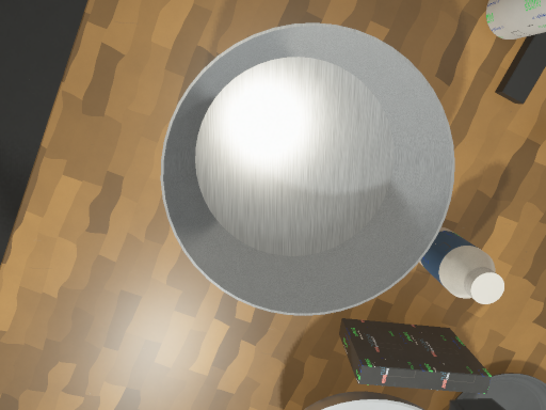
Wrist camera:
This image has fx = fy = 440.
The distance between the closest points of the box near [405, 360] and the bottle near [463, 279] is 6.9 cm.
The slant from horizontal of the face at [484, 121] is 0 deg.
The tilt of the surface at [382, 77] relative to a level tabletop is 82 deg.
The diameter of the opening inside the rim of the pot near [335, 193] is 23.0 cm.
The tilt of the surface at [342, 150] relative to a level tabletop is 0 deg.
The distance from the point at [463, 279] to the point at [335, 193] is 14.9 cm.
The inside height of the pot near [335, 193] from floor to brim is 11.0 cm.
